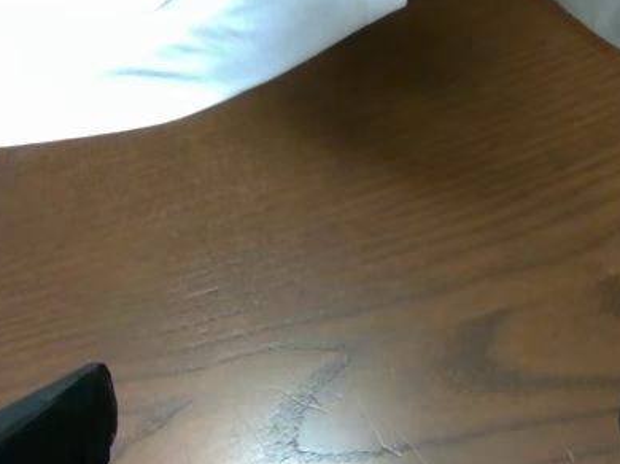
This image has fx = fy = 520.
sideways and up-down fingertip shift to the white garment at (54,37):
0.15 meters left, then 0.05 meters up
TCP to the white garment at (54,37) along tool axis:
0.19 meters
